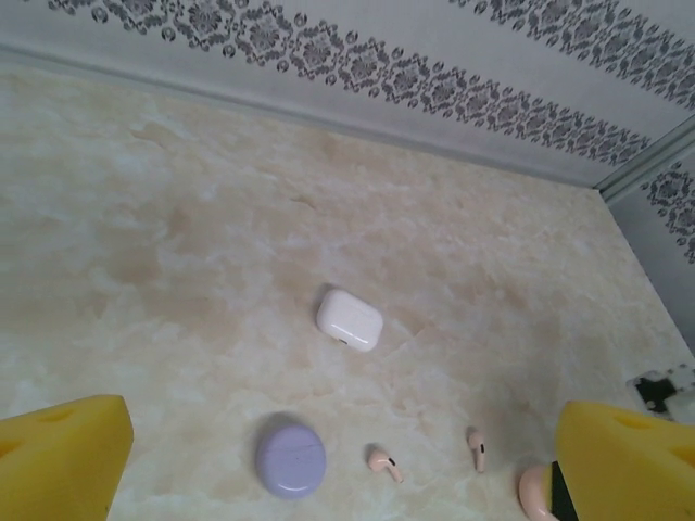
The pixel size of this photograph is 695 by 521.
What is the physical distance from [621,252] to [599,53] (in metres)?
0.319

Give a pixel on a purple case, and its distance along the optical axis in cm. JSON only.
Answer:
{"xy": [290, 459], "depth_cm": 29.2}

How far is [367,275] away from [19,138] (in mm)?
323

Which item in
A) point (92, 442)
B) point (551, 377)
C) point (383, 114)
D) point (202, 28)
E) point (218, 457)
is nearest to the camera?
point (92, 442)

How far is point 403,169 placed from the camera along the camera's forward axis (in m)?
0.546

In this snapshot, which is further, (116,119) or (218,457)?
(116,119)

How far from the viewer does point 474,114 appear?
594mm

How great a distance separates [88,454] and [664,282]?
886 mm

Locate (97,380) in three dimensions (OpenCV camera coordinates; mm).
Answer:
(-163, 78, 283)

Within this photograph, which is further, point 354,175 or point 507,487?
point 354,175

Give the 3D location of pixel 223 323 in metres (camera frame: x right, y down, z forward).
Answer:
(-0.093, 0.048, 0.341)

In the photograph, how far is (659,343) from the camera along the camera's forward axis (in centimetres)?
60.4

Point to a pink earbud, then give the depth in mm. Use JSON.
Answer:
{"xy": [382, 464], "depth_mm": 332}

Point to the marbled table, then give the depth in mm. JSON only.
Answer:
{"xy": [164, 272], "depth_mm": 341}

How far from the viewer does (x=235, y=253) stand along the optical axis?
0.378 meters

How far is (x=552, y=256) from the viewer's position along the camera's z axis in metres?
0.595

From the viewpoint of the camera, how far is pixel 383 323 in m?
0.411

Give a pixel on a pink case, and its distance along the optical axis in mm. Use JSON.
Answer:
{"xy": [534, 492], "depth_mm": 365}

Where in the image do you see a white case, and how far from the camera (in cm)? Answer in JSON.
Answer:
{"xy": [350, 319], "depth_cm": 37.2}

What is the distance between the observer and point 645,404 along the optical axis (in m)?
0.315

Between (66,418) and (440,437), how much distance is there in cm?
35.1

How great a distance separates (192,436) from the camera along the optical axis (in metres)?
0.292
